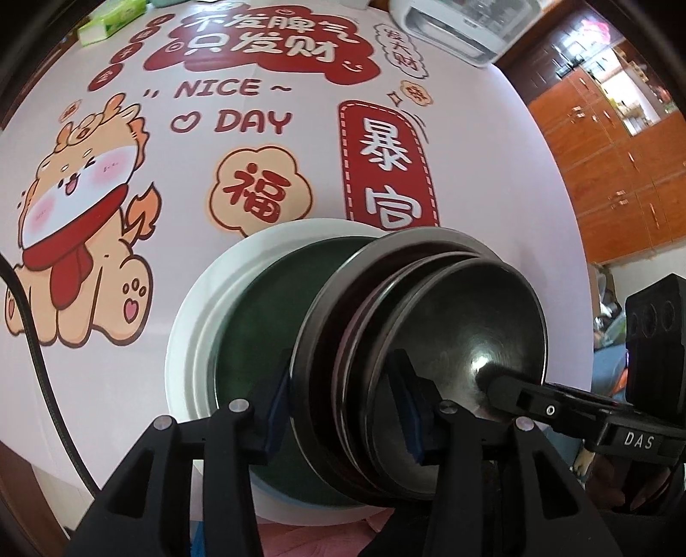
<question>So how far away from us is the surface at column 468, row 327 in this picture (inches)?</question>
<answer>5.1 inches.</answer>
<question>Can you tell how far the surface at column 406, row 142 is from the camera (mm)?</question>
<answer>About 245 millimeters.</answer>
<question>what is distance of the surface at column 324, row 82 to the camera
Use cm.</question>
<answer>Its depth is about 23.1 centimeters.</answer>
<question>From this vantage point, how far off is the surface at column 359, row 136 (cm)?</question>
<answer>Somewhere near 22.7 centimeters.</answer>
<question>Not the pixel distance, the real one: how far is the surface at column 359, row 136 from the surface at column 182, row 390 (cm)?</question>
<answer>approx 26.0 centimeters</answer>
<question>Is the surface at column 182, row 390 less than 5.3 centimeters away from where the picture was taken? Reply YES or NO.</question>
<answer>NO</answer>
